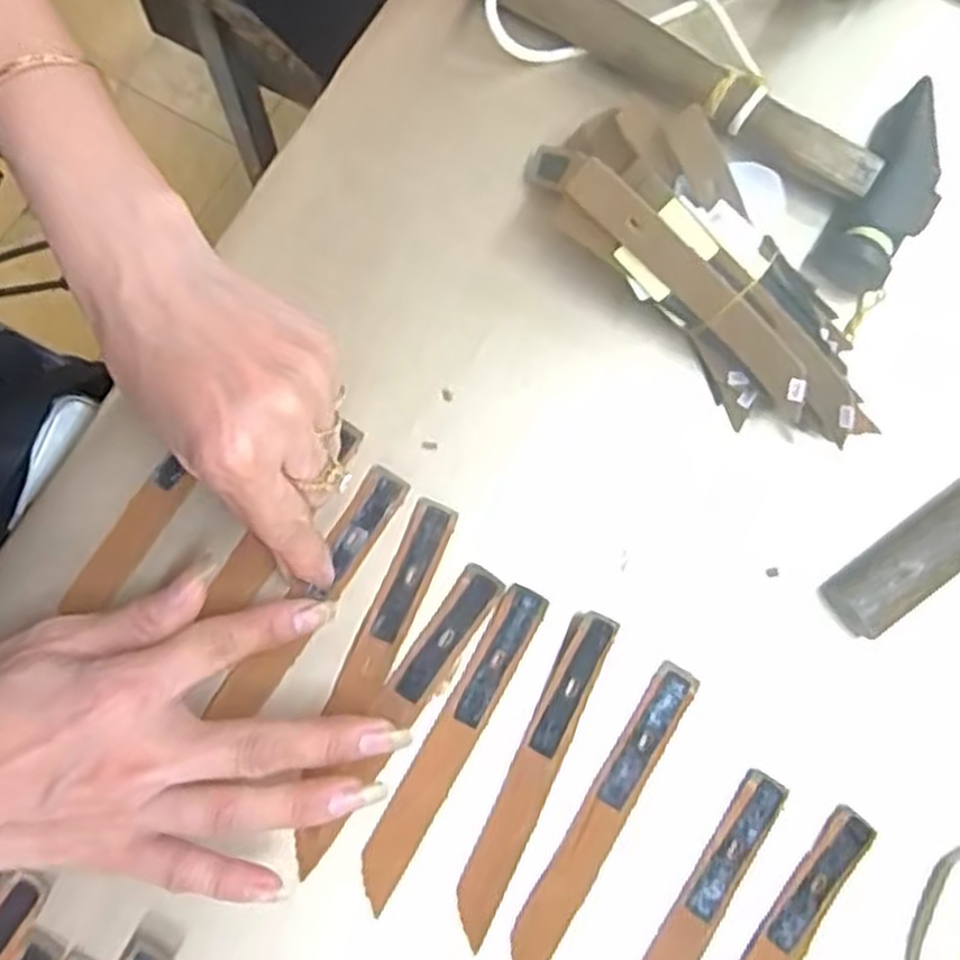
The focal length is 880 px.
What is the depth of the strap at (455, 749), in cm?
32.5
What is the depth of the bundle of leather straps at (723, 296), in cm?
34.2
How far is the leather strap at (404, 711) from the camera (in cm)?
32.8
